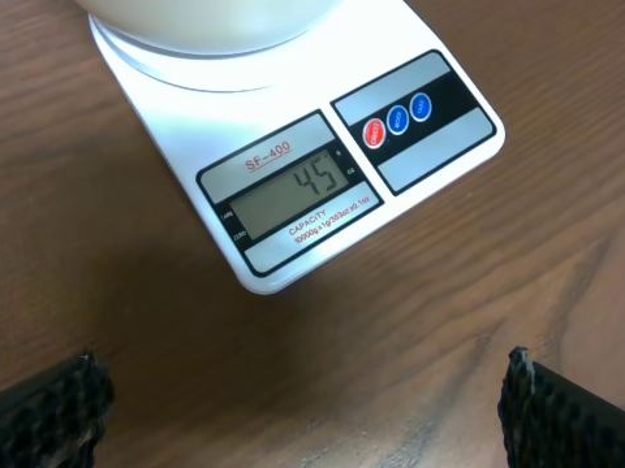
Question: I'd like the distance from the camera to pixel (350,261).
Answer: 0.198 meters.

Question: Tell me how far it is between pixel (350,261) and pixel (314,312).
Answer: 0.029 meters.

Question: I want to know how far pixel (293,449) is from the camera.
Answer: 0.170 meters.

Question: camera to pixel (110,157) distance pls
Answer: 0.209 meters.

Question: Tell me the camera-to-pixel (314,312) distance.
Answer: 0.189 meters.

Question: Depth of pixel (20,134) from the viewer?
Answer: 0.211 meters.

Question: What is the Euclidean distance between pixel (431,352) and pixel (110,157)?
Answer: 0.179 meters.

